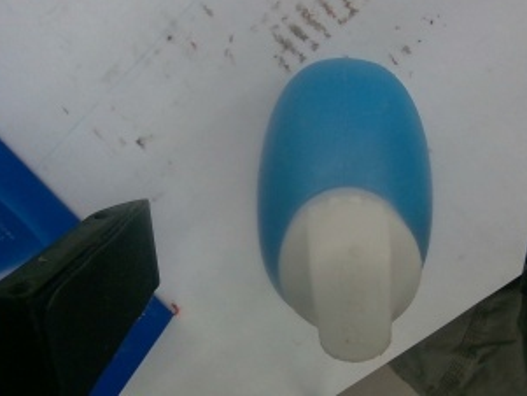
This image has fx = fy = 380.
**Question:** Camera distance of the white cap? A rough figure will do. Reply in plain English.
**Answer:** Maybe 0.08 metres.

**Question:** Camera distance of the bottle near (344, 177)? A rough figure will do. Reply in plain English.
**Answer:** Maybe 0.09 metres.

**Question:** Find the real distance, not the image one, between the bottle near (344, 177) and the white cap near (349, 260). A rough figure will do. Reply in plain English.
**Answer:** About 0.02 metres apart.

**Question:** What gripper opening do I need for the white cap? A rough figure will do. Reply in plain English.
**Answer:** It's about 0.03 metres across.

